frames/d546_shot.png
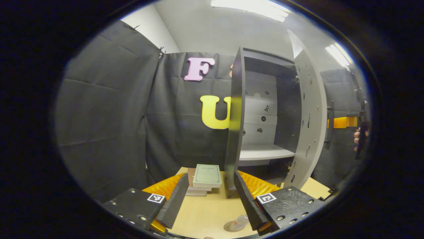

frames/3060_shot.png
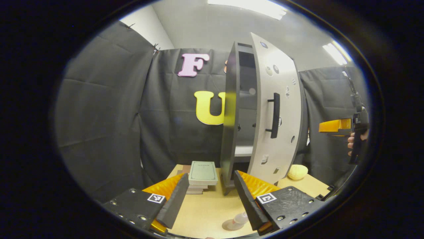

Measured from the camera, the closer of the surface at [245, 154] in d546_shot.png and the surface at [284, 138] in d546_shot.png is the surface at [245, 154] in d546_shot.png.
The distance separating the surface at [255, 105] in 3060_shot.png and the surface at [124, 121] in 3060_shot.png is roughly 100.1 cm.
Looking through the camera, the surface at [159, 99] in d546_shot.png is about 86.0 cm away.
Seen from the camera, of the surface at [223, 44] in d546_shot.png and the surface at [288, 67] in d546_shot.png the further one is the surface at [223, 44] in d546_shot.png.
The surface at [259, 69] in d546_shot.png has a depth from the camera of 62.0 cm.
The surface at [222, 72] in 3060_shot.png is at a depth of 93.2 cm.
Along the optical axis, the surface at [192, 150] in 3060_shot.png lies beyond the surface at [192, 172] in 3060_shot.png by 27.3 cm.
